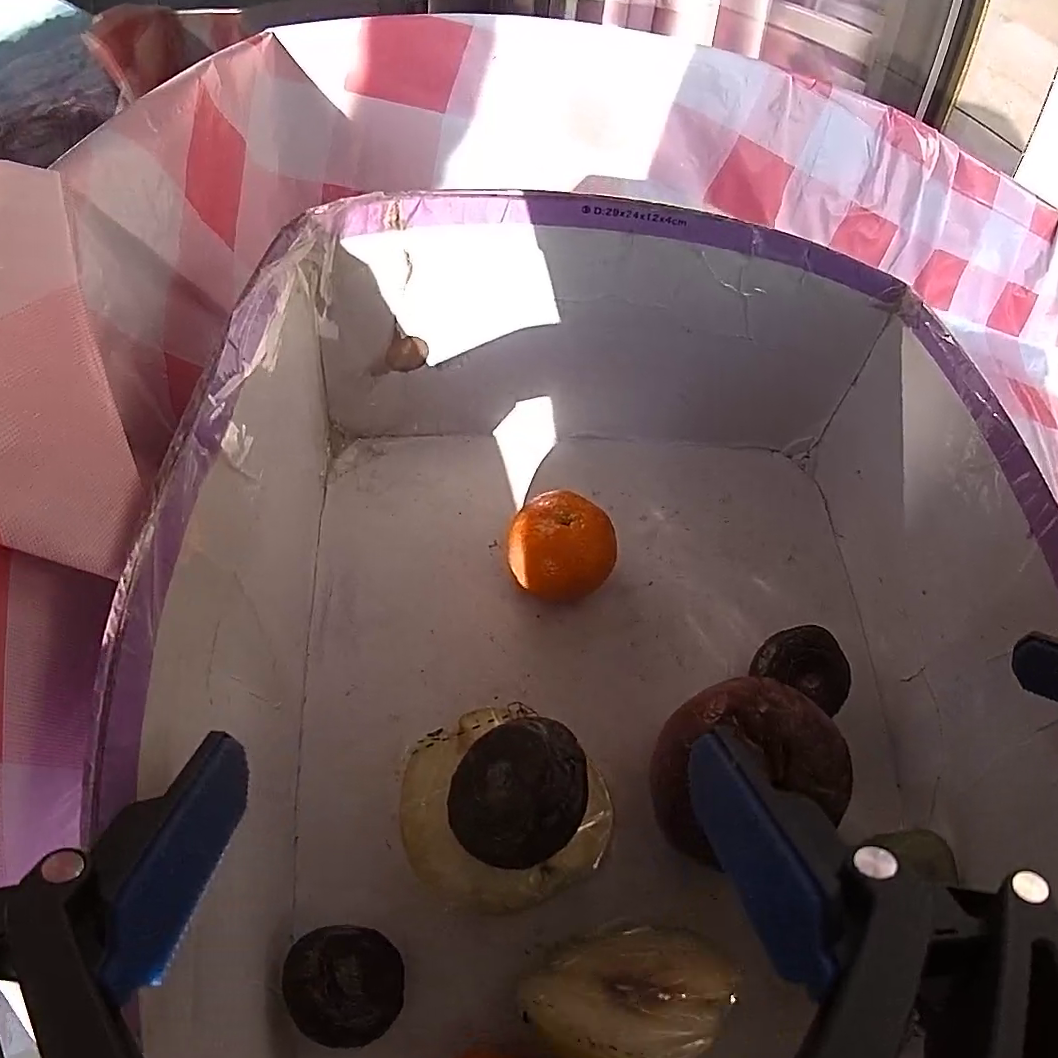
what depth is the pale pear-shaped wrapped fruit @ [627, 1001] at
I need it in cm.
Somewhere near 13.2 cm.
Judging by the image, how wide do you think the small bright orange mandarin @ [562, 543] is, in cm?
About 4.2 cm across.
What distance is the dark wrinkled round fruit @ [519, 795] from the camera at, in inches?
Around 5.8 in.
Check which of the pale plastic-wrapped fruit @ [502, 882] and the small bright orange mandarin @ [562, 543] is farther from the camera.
My answer is the small bright orange mandarin.
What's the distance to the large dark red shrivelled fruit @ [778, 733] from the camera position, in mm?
Around 157 mm.
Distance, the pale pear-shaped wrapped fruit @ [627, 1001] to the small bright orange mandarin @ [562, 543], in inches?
Just about 6.0 in.
